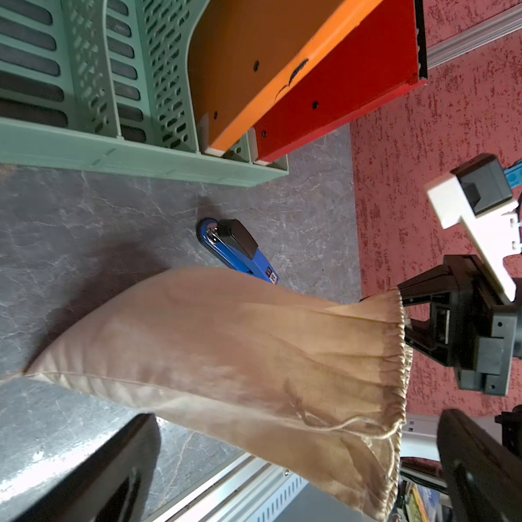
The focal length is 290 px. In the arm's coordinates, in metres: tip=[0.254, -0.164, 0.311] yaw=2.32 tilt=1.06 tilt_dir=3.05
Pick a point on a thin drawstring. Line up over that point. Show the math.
Thin drawstring: pixel (336, 425)
Spot straight below the gripper: (53, 352)
Error right in the image ~ 0.080 m
Error up in the image ~ -0.029 m
Image right, in the arm's axes = (cos(yaw), sin(yaw)) = (cos(2.32), sin(2.32)) = (-0.681, 0.732)
Image up, in the arm's axes = (-sin(yaw), cos(yaw)) = (-0.732, -0.681)
Move = error right * image right + error up * image up = 0.080 * (-0.681, 0.732) + (-0.029) * (-0.732, -0.681) = (-0.033, 0.078) m
Target = tip + move = (0.254, -0.164) + (-0.033, 0.078) = (0.221, -0.086) m
Length of the move = sqrt((-0.033)**2 + 0.078**2) = 0.085 m
Lined up already (within 0.02 m)? 0.085 >= 0.02, so no
